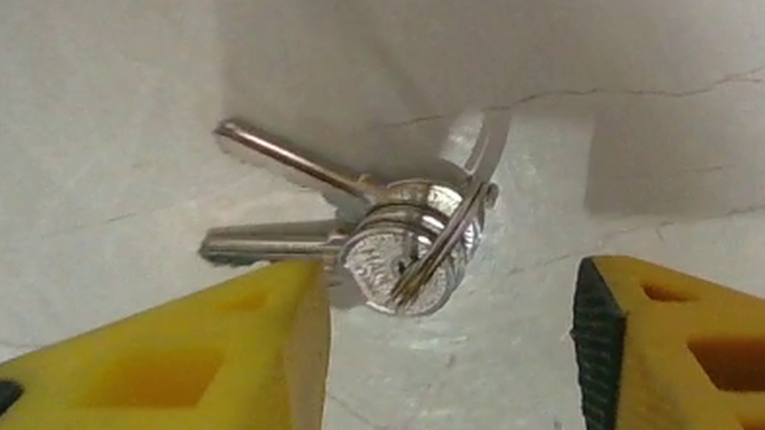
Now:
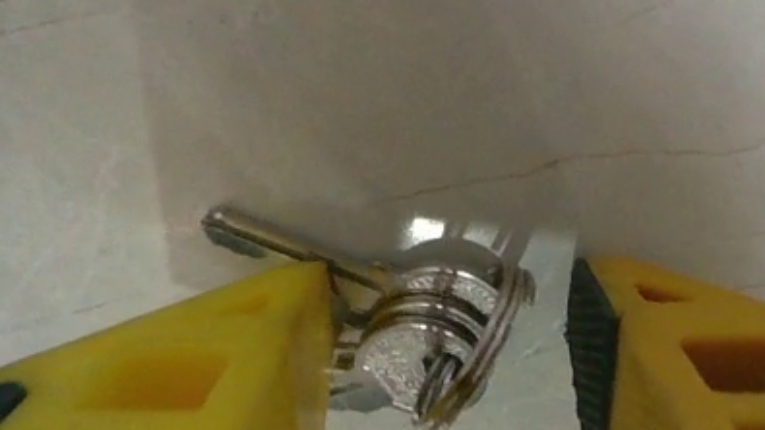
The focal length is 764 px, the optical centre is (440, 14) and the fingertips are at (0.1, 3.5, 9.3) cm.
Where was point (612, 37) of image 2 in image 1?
out of view
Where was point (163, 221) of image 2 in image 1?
[191, 138]
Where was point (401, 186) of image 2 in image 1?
[400, 114]
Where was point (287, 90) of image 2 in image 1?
[305, 23]
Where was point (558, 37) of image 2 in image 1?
out of view
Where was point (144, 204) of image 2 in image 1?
[175, 122]
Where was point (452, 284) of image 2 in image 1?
[429, 196]
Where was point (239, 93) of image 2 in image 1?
[263, 25]
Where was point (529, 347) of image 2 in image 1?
[506, 267]
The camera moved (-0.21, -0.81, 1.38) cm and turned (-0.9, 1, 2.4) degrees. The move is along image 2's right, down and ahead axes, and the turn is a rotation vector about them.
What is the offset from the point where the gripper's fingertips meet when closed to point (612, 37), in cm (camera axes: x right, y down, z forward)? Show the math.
Match in image 1: out of view, so can't triangulate
Depth ≈ 8.2 cm
Right of the camera = (x - centre x) × depth / focal length = (612 - 440) × 8.2 / 764 = 1.8 cm
Down from the camera = (y - centre y) × depth / focal length = (37 - 14) × 8.2 / 764 = 0.2 cm
From the fingertips = (right, down, depth) - fingertips = (1.8, 0.2, 8.2) - (0.1, 3.5, 9.3) = (1.7, -3.3, -1.1) cm
Would closing now pinch that exact spot? no
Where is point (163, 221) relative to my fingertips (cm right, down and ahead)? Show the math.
Match in image 1: (191, 138)
Lens distortion: small
Corrected for the turn = (191, 138) rotated by (0.9, -1, -2.4) degrees = (182, 137)
Shift in y = 137 - 221 = -84 px
Pixels from centre = 137 - 14 = 123 px
Depth = (focal length × move down - pixels from centre × move ahead) / shift = (764 × (-0.81) - 123 × 1.38) / (-84) = (-618.84 - 169.74) / (-84) = -788.58 / (-84) = 9.4 cm
Right of the camera = (x - centre x) × depth / focal length = (163 - 440) × 9.4 / 764 = -3.4 cm
Down from the camera = (y - centre y) × depth / focal length = (221 - 14) × 9.4 / 764 = 2.5 cm
From the fingertips = (right, down, depth) - fingertips = (-3.4, 2.5, 9.4) - (0.1, 3.5, 9.3) = (-3.5, -1.0, 0.1) cm
Would closing now pinch that exact spot? maybe
